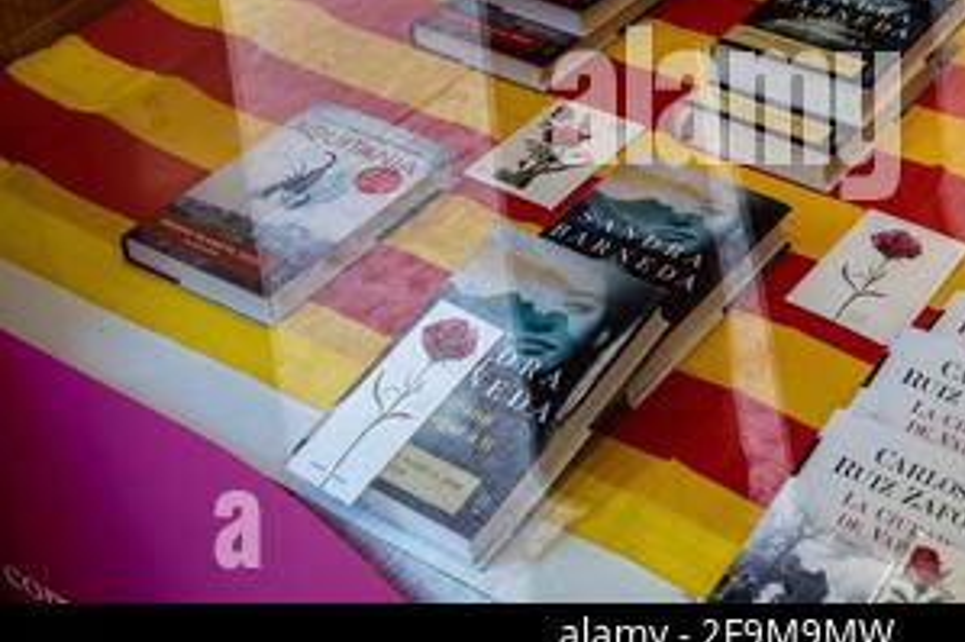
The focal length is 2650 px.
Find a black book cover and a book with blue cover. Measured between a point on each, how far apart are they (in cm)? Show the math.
Black book cover: pixel (669, 230), depth: about 171.9 cm
Book with blue cover: pixel (485, 395), depth: about 158.5 cm
Difference across the image: about 14.3 cm
Depth difference = 171.9 - 158.5 = 13.4 cm
Straight-line distance = sqrt(difference across the image^2 + depth difference^2) = sqrt(14.3^2 + 13.4^2) = 19.6 cm
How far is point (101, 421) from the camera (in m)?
1.607
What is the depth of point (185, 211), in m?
1.774
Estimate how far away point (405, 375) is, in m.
1.613
